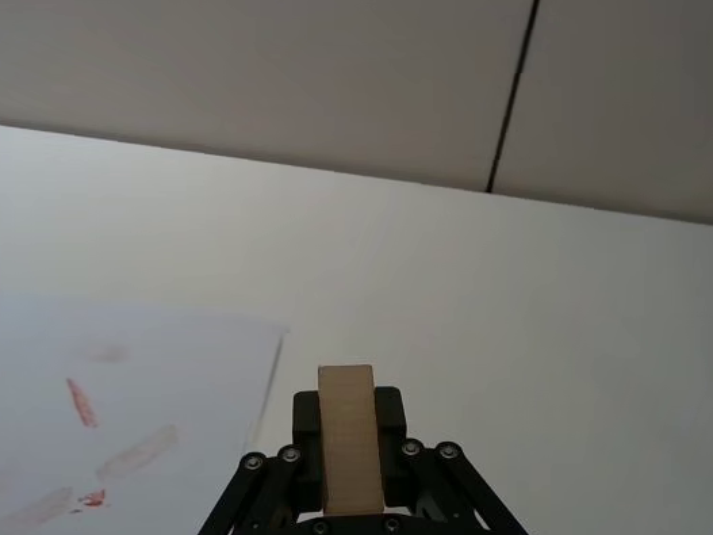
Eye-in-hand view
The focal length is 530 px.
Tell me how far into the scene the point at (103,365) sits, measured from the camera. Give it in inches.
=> 12.1 in
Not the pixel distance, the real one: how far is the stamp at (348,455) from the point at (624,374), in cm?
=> 23.2 cm
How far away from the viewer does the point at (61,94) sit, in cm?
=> 44.7 cm
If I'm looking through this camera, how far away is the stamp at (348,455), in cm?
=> 15.6 cm
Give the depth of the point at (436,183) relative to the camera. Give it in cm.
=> 44.1 cm
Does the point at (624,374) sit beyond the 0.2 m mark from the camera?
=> yes
